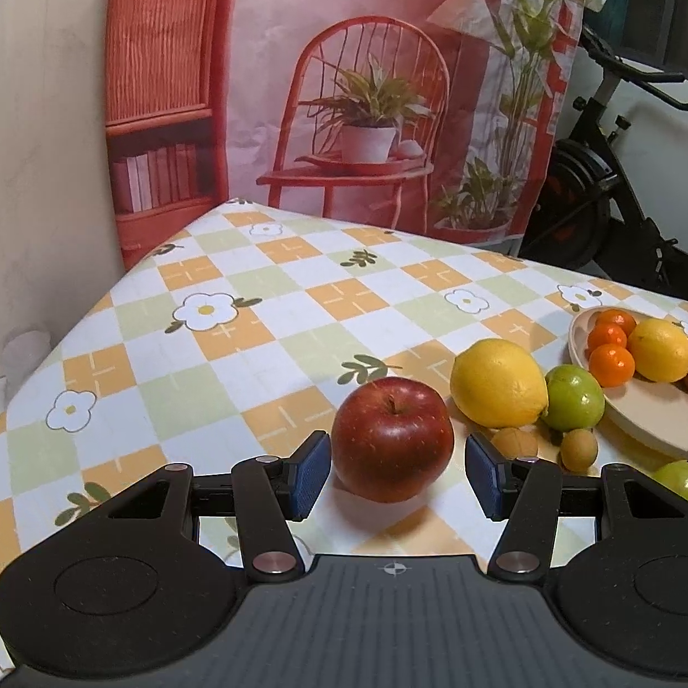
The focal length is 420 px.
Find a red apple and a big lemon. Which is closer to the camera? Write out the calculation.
Red apple: at (393, 429), depth ~ 18.2 cm
Big lemon: at (497, 384), depth ~ 23.7 cm
Compare the depths: 18.2 < 23.7
Answer: red apple
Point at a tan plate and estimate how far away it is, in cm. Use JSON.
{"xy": [681, 424], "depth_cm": 28.6}
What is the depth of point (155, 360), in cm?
26.4
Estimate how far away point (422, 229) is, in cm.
107.5
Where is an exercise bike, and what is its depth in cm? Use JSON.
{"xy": [571, 230], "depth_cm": 132.4}
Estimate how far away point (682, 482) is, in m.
0.18
